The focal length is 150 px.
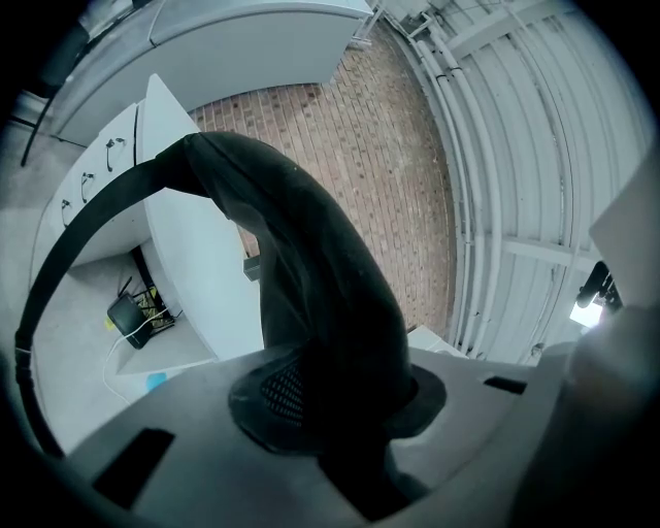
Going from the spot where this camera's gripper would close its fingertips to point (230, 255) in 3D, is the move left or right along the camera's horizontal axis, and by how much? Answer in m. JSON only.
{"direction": "left", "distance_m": 0.508}

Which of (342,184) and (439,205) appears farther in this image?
(439,205)

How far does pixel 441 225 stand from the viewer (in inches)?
48.30

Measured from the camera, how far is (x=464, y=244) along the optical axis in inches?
50.04

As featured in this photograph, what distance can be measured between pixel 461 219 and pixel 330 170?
1.328 meters

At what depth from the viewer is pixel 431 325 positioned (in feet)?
4.952

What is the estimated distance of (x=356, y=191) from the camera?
3.073ft

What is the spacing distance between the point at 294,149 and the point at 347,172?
0.347m

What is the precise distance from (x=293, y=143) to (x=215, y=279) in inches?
34.47

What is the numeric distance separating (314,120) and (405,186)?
77.9 cm

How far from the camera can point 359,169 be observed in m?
0.909

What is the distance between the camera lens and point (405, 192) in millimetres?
1041

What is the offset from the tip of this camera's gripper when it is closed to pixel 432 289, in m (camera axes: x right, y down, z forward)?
(1.005, 0.218, 1.253)

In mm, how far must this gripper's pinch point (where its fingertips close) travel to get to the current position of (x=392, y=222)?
1104

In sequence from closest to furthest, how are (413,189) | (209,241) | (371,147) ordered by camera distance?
(209,241), (371,147), (413,189)

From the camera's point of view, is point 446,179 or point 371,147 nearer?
point 371,147

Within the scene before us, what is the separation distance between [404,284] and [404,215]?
22.22 inches

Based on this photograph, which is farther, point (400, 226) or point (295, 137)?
point (400, 226)

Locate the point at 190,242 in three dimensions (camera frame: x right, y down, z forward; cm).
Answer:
(-70.1, -9.5, 62.8)

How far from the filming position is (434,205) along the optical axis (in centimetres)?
115.3

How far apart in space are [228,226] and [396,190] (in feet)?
3.582

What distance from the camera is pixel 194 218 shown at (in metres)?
0.611

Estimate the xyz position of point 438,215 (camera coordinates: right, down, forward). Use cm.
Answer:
(96.7, -41.6, 118.9)

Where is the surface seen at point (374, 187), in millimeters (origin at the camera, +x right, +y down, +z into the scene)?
(302, -501, 965)

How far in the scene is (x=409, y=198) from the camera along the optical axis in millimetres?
1063

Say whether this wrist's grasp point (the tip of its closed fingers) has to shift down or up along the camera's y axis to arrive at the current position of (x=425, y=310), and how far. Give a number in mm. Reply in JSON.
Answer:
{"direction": "down", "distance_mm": 448}

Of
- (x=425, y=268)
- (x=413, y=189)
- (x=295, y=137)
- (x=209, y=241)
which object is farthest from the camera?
(x=425, y=268)
